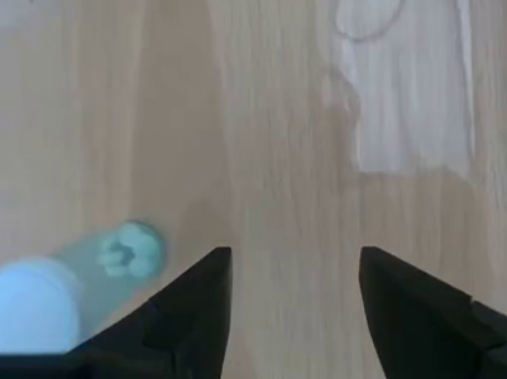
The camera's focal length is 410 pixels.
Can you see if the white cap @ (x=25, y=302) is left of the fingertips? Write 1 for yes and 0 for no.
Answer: 1
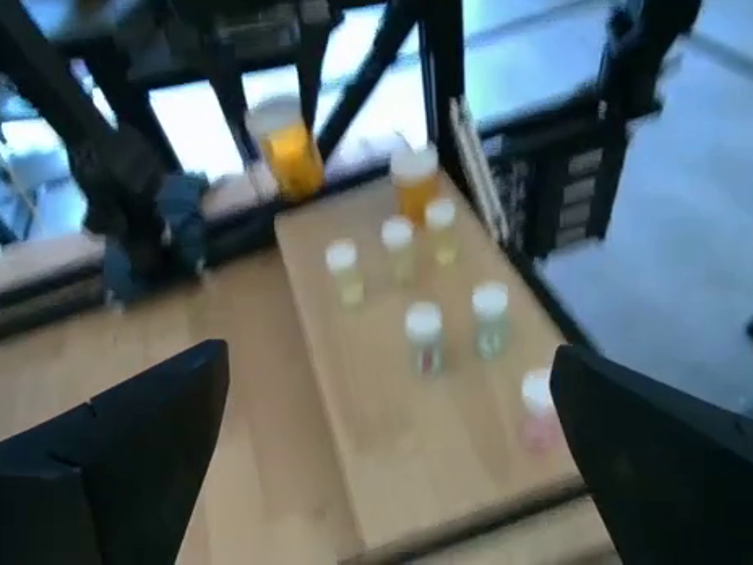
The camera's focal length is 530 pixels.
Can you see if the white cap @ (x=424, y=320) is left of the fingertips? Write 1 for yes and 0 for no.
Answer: 0
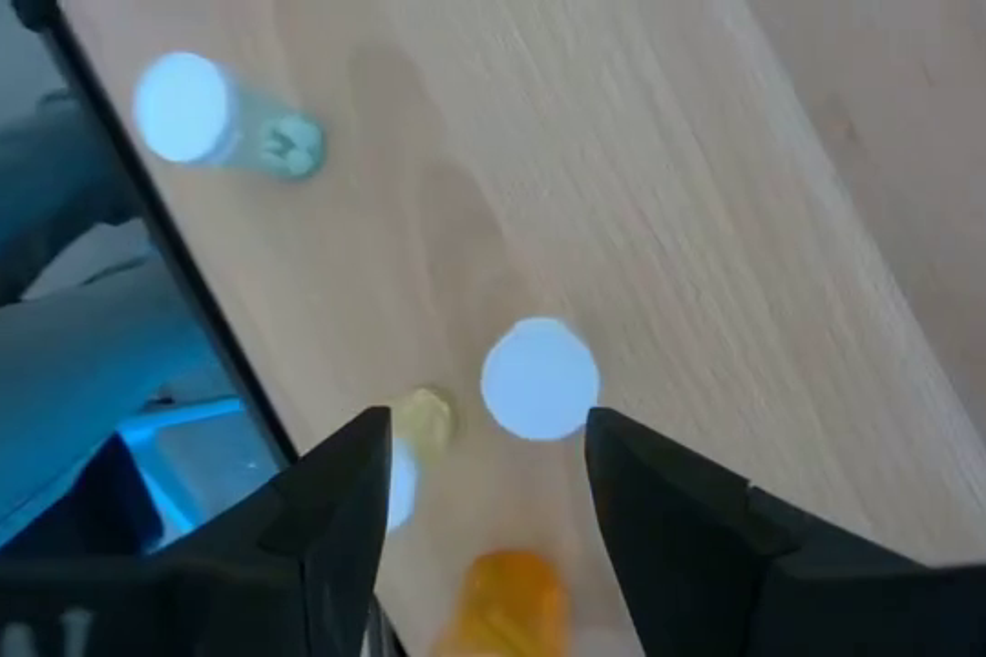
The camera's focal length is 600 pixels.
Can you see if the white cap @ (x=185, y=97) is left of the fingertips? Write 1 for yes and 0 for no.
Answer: 1
